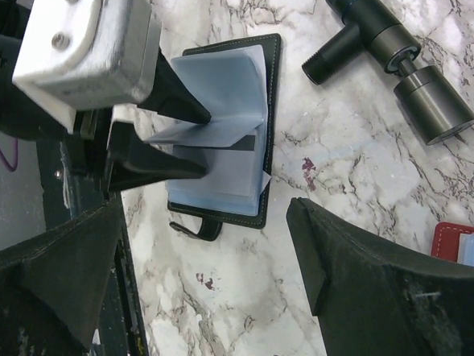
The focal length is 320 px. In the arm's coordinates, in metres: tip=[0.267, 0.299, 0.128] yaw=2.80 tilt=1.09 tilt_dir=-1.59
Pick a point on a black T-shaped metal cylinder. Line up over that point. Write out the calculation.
Black T-shaped metal cylinder: at (385, 42)
Where the gripper would land: (289, 205)
Error right in the image ~ 0.077 m
Error up in the image ~ 0.096 m
Image right, in the arm's axes = (cos(yaw), sin(yaw)) = (cos(2.80), sin(2.80)) = (-0.942, 0.335)
Image up, in the arm's axes = (-sin(yaw), cos(yaw)) = (-0.335, -0.942)
Move = error right * image right + error up * image up = 0.077 * (-0.942, 0.335) + 0.096 * (-0.335, -0.942) = (-0.105, -0.065) m
New position = tip + move = (0.267, 0.299) + (-0.105, -0.065) = (0.162, 0.234) m
Distance to move = sqrt((-0.105)**2 + (-0.065)**2) = 0.123 m
Lined up before the move (within 0.02 m)? 0.123 >= 0.02, so no
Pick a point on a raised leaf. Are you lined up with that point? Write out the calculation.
Raised leaf: at (216, 130)
Where the gripper would land: (289, 205)
Error right in the image ~ -0.051 m
Error up in the image ~ 0.063 m
Image right, in the arm's axes = (cos(yaw), sin(yaw)) = (cos(2.80), sin(2.80)) = (-0.942, 0.335)
Image up, in the arm's axes = (-sin(yaw), cos(yaw)) = (-0.335, -0.942)
Move = error right * image right + error up * image up = -0.051 * (-0.942, 0.335) + 0.063 * (-0.335, -0.942) = (0.027, -0.076) m
New position = tip + move = (0.267, 0.299) + (0.027, -0.076) = (0.294, 0.223) m
Distance to move = sqrt(0.027**2 + (-0.076)**2) = 0.081 m
Lined up (within 0.02 m)? 0.081 >= 0.02, so no
